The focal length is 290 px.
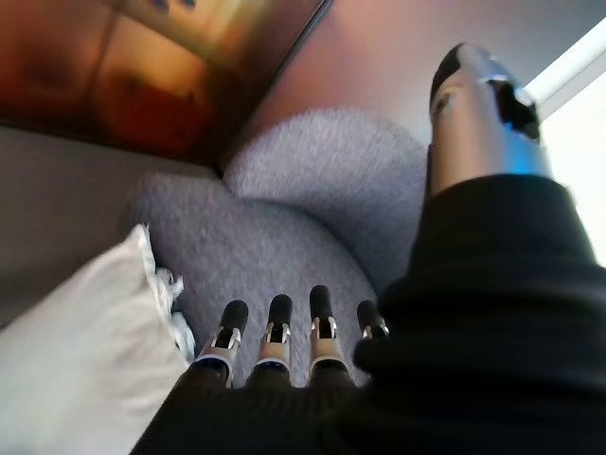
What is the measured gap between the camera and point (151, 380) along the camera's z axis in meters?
0.306

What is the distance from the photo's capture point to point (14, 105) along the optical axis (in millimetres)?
731

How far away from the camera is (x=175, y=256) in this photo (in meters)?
0.413

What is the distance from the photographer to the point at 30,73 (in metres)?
0.699

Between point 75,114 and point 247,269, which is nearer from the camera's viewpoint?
point 247,269

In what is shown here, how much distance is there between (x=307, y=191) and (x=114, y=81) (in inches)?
24.86

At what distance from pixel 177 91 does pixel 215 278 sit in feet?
2.633

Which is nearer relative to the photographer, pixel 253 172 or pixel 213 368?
pixel 213 368

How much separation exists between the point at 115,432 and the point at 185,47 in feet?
3.094

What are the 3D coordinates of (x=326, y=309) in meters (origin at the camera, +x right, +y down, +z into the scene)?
(0.011, 0.034, 0.130)

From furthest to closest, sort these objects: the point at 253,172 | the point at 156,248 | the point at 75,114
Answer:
the point at 75,114 → the point at 253,172 → the point at 156,248

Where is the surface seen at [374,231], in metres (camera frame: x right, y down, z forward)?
(0.214, -0.005, 0.852)

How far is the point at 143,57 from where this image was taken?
2.660ft

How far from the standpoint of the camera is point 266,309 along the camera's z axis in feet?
1.396

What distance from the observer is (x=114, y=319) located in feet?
1.064

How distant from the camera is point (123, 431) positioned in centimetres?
28.9

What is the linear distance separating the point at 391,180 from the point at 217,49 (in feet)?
2.203

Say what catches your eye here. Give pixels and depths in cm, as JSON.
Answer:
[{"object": "cushion", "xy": [85, 360], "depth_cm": 30.7}]
